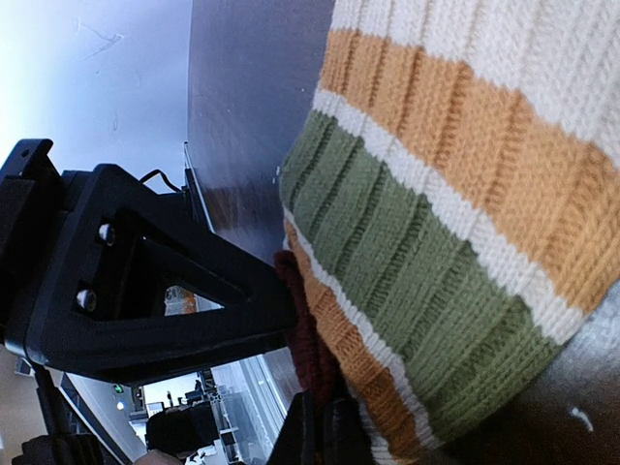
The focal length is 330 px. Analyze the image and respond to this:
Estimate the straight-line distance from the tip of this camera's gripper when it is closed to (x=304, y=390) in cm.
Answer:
1.0

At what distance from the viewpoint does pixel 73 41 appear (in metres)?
0.408

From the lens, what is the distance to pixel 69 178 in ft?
0.302

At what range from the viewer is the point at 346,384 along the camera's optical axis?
0.276ft

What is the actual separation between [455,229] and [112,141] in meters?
0.665

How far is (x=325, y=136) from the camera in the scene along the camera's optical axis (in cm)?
8.0

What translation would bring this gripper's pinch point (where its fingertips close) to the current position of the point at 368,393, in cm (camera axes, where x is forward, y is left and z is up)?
(-1.9, -1.2, 1.4)

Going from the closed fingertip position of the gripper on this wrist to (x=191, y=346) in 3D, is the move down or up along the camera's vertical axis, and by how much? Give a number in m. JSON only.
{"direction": "up", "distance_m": 0.023}

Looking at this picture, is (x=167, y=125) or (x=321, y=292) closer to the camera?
(x=321, y=292)

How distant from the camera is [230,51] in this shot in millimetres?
195

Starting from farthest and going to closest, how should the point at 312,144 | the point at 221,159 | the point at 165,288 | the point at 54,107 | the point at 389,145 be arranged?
1. the point at 54,107
2. the point at 221,159
3. the point at 165,288
4. the point at 312,144
5. the point at 389,145

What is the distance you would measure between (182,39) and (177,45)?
1.4 centimetres

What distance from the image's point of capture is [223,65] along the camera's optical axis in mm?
216

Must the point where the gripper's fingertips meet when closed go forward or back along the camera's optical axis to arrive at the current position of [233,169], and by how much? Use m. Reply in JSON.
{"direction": "forward", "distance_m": 0.116}

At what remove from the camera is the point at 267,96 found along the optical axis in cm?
13.3

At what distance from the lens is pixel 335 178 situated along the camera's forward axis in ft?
0.256

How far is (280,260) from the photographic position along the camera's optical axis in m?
0.104

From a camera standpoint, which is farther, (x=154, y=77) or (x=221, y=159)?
(x=154, y=77)

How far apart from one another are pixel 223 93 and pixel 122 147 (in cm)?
45.9

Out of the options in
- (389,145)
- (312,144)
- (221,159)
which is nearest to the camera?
(389,145)

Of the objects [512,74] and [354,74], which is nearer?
[512,74]

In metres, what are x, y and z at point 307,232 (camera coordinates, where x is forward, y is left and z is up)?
(0.089, 0.002, -0.001)

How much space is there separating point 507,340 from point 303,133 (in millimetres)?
70

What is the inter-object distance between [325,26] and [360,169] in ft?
0.158

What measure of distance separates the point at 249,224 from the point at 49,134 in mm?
583

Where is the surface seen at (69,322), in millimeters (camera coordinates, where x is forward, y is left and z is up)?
(67, 64, -24)

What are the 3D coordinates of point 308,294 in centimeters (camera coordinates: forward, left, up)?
(9.0, 0.2, -1.8)
